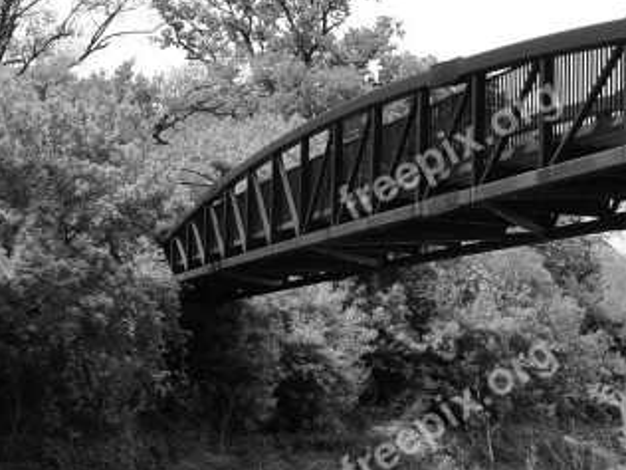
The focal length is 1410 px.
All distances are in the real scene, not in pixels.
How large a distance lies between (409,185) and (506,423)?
24456 millimetres

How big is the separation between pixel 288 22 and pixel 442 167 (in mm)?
38584

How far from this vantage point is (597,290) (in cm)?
5013

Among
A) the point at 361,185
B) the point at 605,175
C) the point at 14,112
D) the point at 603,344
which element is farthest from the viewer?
the point at 603,344

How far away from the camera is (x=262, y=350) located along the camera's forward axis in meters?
33.9

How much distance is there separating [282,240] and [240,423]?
10897mm

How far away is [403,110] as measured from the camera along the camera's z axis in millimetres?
47611

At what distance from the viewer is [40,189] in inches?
1028

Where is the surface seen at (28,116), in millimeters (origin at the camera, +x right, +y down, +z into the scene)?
(-5069, -2147, 26248)

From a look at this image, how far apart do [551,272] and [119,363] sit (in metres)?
24.2

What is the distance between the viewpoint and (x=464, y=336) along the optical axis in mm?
40056

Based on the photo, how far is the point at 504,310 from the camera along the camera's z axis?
41.7 meters

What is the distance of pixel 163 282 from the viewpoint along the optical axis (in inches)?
1080

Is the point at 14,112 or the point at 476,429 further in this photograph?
the point at 476,429

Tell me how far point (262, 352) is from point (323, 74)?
60.5 feet

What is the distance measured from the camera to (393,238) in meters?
21.3

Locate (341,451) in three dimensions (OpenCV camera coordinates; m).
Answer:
(0.74, 5.46, 35.91)

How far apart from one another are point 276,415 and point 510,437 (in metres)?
8.29

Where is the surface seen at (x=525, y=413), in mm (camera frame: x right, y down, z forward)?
(6557, 5527, 43236)

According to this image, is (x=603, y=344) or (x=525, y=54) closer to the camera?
(x=525, y=54)

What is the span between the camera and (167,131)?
150ft

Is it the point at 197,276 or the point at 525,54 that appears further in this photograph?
the point at 197,276

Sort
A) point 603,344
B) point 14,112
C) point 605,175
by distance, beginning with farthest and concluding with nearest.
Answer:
point 603,344 > point 14,112 > point 605,175
